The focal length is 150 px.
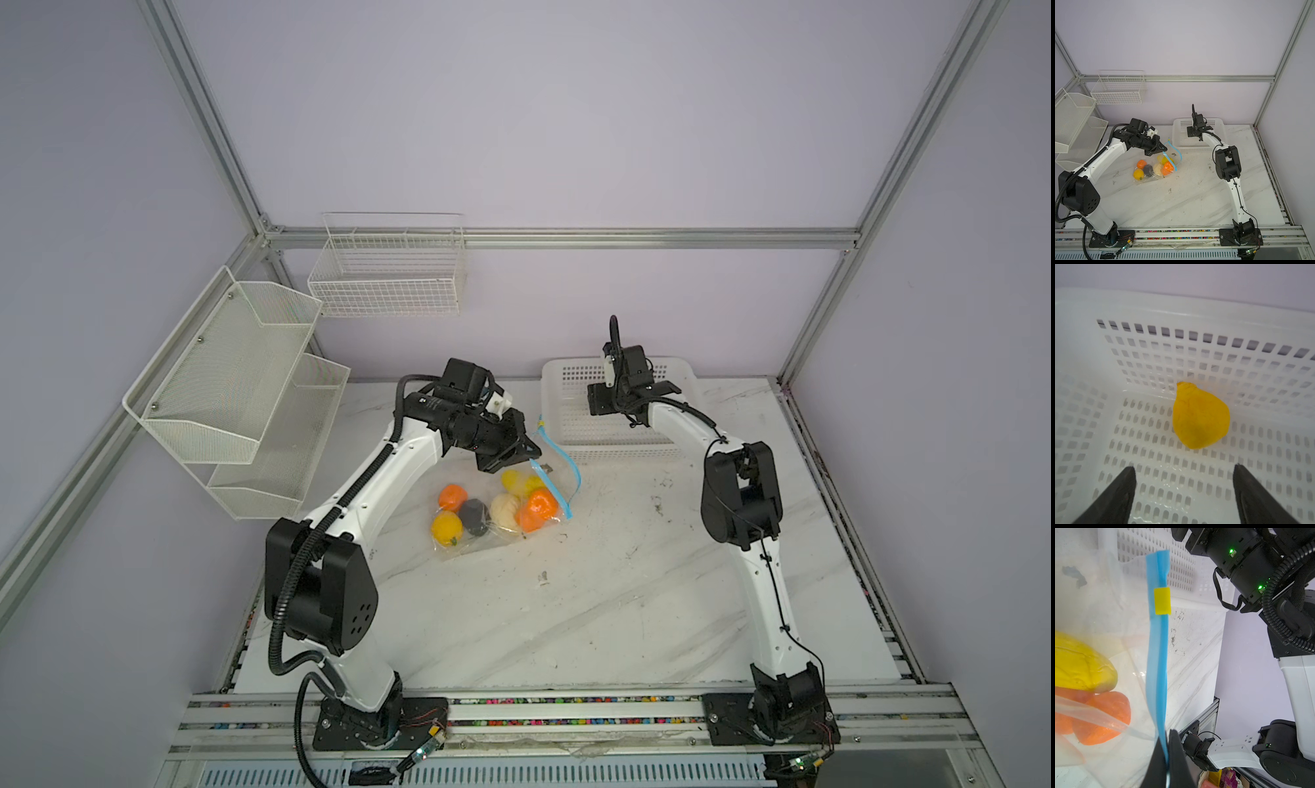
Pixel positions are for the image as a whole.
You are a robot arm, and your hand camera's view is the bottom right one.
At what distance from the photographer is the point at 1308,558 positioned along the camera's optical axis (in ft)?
0.542

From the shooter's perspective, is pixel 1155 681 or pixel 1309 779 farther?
pixel 1309 779

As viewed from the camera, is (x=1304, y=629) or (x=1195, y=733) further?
(x=1195, y=733)

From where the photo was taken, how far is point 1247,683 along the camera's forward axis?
2.387 feet

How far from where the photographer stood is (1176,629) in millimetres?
405

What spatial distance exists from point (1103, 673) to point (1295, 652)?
23.9cm

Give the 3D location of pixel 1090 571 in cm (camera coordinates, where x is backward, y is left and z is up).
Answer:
(-20.9, 14.6, 12.5)

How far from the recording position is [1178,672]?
0.456 metres

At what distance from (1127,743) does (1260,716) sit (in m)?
0.616

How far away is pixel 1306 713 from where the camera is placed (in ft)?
0.757

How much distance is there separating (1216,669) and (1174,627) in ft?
1.227

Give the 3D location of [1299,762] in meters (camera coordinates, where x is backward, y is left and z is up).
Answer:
(-0.252, -0.176, -0.152)

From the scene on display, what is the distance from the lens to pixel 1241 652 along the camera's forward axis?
715 millimetres

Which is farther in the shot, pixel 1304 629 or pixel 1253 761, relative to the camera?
pixel 1253 761

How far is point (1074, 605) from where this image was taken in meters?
0.200

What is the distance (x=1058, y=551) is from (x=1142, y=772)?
1.662 ft

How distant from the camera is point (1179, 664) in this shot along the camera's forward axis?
0.456 metres

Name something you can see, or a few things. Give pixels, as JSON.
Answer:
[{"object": "zipper", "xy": [1158, 663]}]
